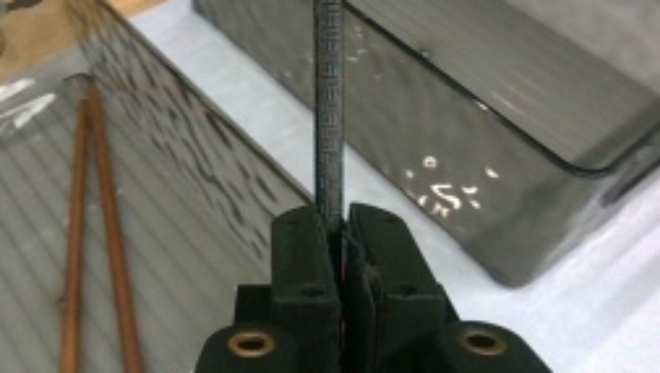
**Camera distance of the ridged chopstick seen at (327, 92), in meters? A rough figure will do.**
0.11 meters

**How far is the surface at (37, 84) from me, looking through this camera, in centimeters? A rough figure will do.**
30 centimeters

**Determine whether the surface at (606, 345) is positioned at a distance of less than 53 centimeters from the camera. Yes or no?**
yes

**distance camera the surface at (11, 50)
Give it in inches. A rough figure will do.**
11 inches

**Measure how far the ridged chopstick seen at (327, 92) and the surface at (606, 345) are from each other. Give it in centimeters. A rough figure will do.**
18 centimeters

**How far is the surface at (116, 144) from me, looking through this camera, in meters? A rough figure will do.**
0.28 meters

